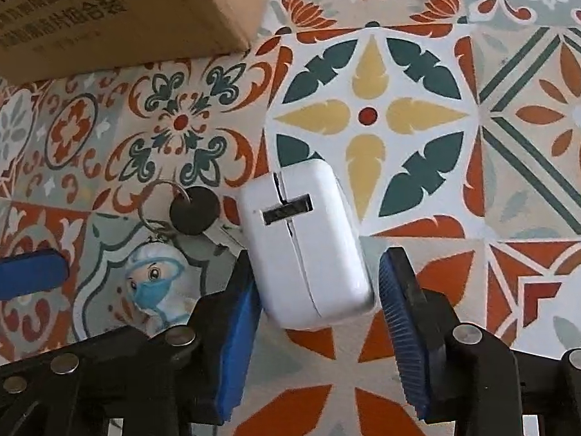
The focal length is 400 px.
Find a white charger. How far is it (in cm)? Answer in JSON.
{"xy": [313, 280], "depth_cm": 9.6}
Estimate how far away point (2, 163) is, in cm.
22.6
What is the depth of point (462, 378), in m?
0.067
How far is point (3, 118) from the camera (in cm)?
24.9
